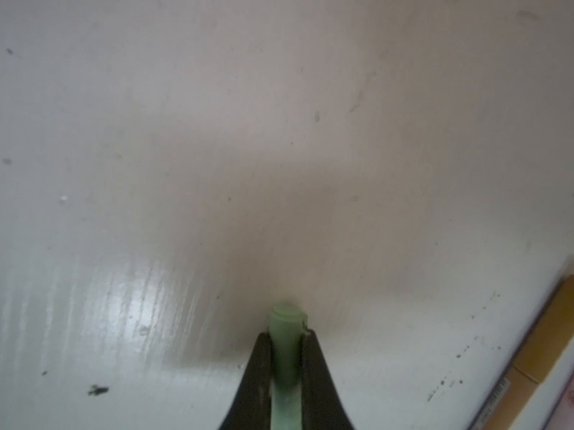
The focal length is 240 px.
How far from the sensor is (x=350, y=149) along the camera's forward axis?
0.312 ft

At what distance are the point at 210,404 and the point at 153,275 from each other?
0.059m

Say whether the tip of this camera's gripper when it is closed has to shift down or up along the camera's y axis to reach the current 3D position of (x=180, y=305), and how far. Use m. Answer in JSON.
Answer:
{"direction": "up", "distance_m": 0.017}

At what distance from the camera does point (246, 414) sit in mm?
62

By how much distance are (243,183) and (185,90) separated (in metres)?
0.033

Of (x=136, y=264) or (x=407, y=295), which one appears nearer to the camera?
(x=136, y=264)

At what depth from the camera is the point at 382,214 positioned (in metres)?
0.105

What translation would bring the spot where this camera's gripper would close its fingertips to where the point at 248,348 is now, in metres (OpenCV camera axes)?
(-0.015, 0.004, 0.006)

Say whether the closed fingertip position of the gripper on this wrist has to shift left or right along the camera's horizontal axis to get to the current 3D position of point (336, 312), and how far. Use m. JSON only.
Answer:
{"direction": "right", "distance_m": 0.024}

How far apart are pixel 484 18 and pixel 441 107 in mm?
38

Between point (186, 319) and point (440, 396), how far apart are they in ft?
0.465

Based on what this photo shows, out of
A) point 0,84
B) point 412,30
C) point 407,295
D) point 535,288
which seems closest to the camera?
point 0,84

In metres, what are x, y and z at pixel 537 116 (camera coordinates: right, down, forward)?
(0.119, -0.043, 0.116)

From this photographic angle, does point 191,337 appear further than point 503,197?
No

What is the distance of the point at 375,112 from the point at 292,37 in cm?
4.0

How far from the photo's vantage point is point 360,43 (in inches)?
3.48

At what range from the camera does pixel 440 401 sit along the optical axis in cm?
13.6

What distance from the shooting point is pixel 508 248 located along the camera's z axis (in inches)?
5.00

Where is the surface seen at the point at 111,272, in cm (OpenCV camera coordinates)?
(-6.0, 1.8, 8.1)

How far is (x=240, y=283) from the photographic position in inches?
3.76

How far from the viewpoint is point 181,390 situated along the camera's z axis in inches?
3.82

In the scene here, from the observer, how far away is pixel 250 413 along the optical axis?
62 mm

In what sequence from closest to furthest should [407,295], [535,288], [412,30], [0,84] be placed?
1. [0,84]
2. [412,30]
3. [407,295]
4. [535,288]

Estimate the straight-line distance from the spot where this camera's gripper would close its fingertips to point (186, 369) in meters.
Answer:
0.040

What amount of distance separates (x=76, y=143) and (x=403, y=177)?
0.118 m

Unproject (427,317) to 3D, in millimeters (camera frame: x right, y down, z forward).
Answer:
(70, 48, 123)

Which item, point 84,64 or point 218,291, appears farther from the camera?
point 218,291
